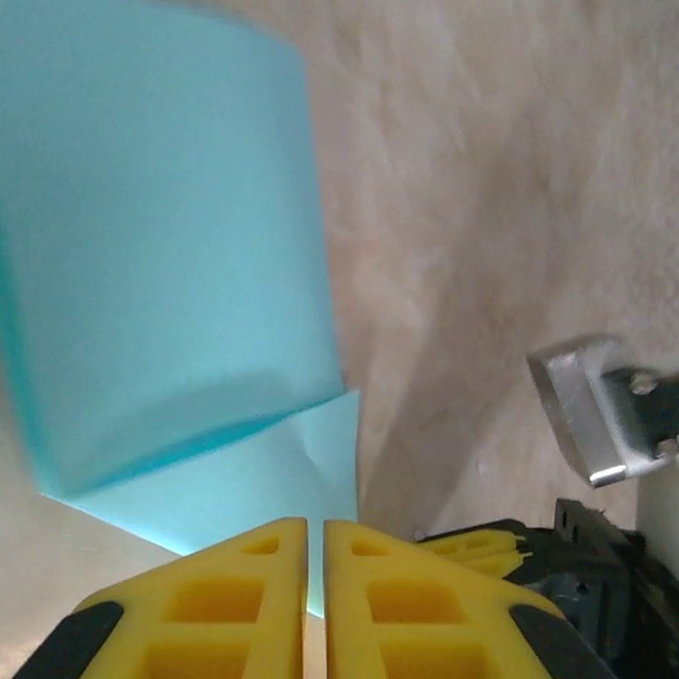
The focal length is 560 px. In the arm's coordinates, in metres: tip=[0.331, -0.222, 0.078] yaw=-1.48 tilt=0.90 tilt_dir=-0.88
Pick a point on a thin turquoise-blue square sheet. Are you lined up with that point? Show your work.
Thin turquoise-blue square sheet: pixel (128, 137)
Where the gripper would land if it went straight down: (132, 481)
Error right in the picture: about -0.002 m
Error up in the picture: about 0.085 m
Picture right, in the arm's axes = (cos(yaw), sin(yaw)) = (cos(-1.48), sin(-1.48)) = (0.091, -0.996)
Picture up, in the arm's axes = (-sin(yaw), cos(yaw)) = (0.996, 0.091)
Move = error right * picture right + error up * picture up = -0.002 * (0.091, -0.996) + 0.085 * (0.996, 0.091) = (0.084, 0.010) m
Goal = tip + move = (0.331, -0.222) + (0.084, 0.010) = (0.415, -0.212) m
Distance to move = sqrt(0.084^2 + 0.010^2) = 0.085 m
Lined up (within 0.02 m)? 0.085 >= 0.02, so no
